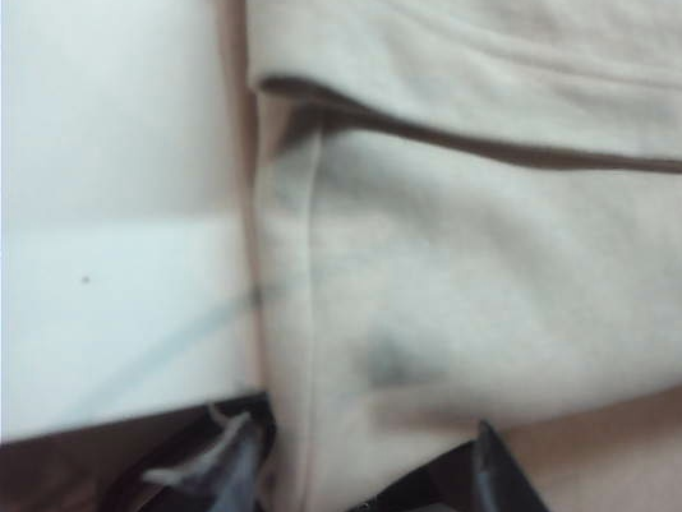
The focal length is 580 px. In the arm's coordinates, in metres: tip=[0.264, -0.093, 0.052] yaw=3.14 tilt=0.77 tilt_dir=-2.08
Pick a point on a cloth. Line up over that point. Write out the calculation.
Cloth: at (538, 192)
Spot straight below the gripper: (324, 415)
Offset right in the picture ≈ 0.053 m
Offset up in the picture ≈ 0.050 m
Picture right, in the arm's axes = (cos(yaw), sin(yaw)) = (cos(3.14), sin(3.14)) = (-1.000, 0.002)
Picture up, in the arm's axes = (-sin(yaw), cos(yaw)) = (-0.002, -1.000)
Move = offset right · picture right + offset up · picture up = 0.053 · (-1.000, 0.002) + 0.050 · (-0.002, -1.000) = (-0.053, -0.050) m
Goal = tip + move = (0.264, -0.093) + (-0.053, -0.050) = (0.211, -0.143) m
Distance to move = √((-0.053)² + (-0.050)²) = 0.073 m
Lined up before the move (within 0.02 m)? 0.073 ≥ 0.02, so no
